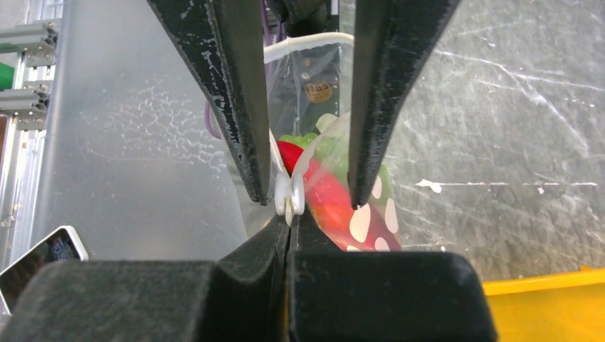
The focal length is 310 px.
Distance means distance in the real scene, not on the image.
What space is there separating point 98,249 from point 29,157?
0.218 metres

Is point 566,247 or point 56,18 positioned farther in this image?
point 56,18

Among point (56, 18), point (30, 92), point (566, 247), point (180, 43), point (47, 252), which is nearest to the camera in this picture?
point (180, 43)

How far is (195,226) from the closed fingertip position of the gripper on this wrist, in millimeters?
351

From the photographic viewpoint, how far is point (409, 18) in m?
0.061

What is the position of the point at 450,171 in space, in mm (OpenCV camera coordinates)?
(189, 2, 409)

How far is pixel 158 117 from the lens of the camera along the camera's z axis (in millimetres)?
492

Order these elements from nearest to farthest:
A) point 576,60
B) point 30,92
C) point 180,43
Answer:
point 180,43 < point 576,60 < point 30,92

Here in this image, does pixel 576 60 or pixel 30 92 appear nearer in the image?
pixel 576 60

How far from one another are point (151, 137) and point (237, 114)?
1.548 feet

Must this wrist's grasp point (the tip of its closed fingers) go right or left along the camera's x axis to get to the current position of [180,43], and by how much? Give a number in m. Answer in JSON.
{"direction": "left", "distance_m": 0.021}

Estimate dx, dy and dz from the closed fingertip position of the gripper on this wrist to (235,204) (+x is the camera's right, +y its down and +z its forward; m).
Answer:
(-0.099, 0.032, 0.300)

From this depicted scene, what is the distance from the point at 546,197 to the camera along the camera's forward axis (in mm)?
385

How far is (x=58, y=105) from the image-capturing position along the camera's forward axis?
1.750 feet

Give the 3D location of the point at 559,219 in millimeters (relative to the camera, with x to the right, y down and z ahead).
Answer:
(311, 62, 379)

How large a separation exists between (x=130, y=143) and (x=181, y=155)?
0.096m

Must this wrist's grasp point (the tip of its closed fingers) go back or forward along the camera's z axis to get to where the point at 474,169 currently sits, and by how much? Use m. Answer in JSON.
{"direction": "forward", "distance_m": 0.255}

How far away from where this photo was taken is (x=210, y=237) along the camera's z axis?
0.449 metres

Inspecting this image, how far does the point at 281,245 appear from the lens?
90mm

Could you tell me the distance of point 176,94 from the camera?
492 mm

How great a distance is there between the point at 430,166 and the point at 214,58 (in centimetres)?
39.3

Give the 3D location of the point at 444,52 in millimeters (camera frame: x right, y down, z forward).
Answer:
(191, -165, 432)

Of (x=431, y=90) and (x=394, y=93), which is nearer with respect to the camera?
(x=394, y=93)

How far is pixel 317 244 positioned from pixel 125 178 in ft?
1.615

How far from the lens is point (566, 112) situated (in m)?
0.394

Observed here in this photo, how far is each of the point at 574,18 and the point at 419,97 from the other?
0.227 m

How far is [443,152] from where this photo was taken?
0.414 meters
